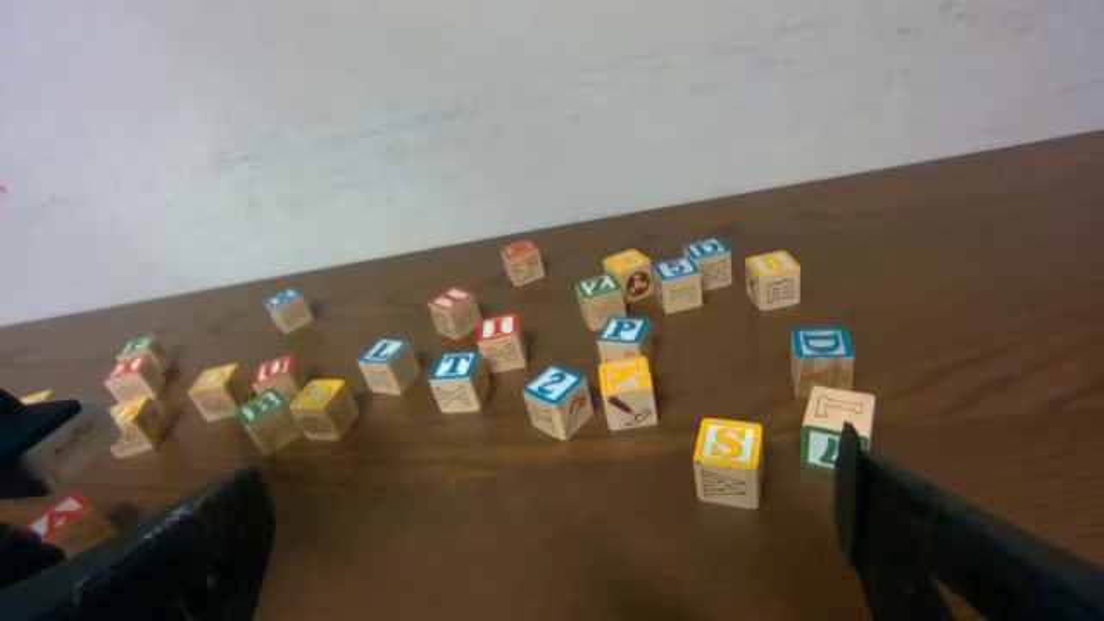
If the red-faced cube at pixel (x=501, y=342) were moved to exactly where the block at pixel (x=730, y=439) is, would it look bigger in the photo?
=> yes
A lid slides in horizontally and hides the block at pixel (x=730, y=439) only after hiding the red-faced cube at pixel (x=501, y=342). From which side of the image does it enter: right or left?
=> left
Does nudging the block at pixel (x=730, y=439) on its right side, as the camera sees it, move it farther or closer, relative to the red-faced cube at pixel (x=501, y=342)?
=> closer
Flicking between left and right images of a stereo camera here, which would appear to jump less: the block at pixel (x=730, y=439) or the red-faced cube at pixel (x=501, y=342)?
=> the red-faced cube
